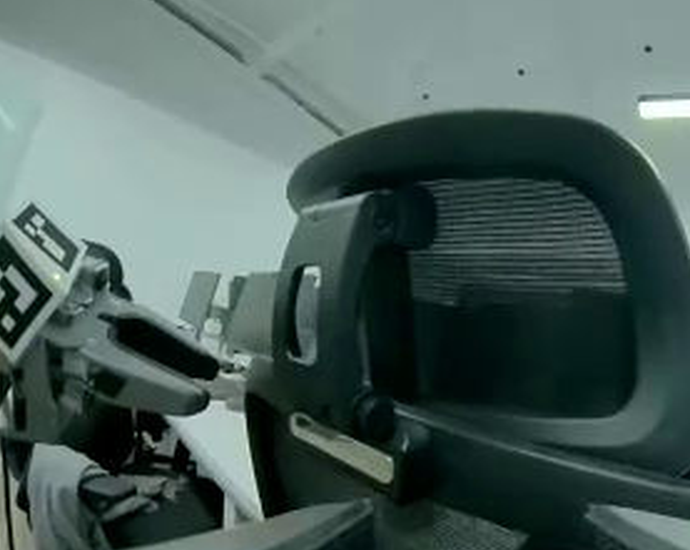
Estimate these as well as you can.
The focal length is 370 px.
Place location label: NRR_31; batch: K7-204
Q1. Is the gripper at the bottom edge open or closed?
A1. The gripper is open, with its two jaws apart.

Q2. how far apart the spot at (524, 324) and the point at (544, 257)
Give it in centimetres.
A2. 3.6 cm

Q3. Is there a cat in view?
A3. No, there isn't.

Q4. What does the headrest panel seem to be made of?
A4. It seems to be made of dark mesh.

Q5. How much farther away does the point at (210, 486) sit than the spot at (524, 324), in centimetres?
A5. 95.6 cm

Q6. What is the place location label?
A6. NRR_31

